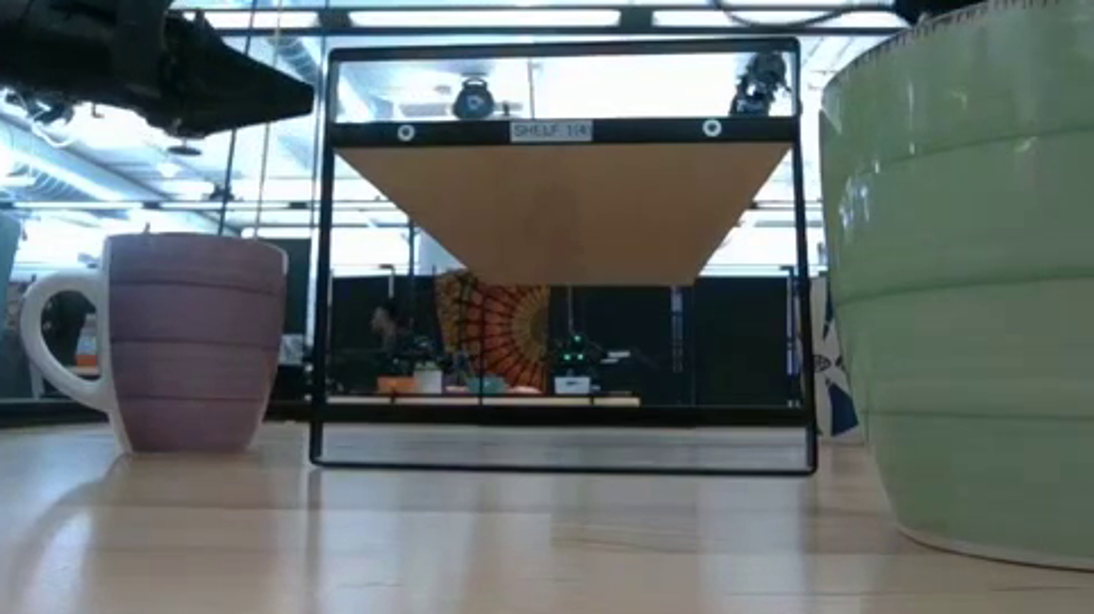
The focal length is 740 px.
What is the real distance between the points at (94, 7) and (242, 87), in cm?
9.1
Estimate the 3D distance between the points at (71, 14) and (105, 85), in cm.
4.0
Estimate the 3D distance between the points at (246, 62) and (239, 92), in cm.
1.8
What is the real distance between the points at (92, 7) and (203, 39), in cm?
6.7
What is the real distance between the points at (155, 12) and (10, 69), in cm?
11.7
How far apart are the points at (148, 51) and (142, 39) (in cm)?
0.6
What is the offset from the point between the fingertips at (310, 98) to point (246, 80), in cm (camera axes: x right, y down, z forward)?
-2.5, 0.1, -4.1
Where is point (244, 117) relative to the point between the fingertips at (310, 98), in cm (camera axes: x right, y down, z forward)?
-4.7, 1.0, 0.7
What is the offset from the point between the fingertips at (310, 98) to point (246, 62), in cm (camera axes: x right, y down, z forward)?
-2.5, -1.0, -4.3
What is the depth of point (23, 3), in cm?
41.6
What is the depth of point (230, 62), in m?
0.445
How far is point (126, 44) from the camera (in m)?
0.373
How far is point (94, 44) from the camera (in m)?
0.424
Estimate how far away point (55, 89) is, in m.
0.430
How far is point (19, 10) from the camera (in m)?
0.413
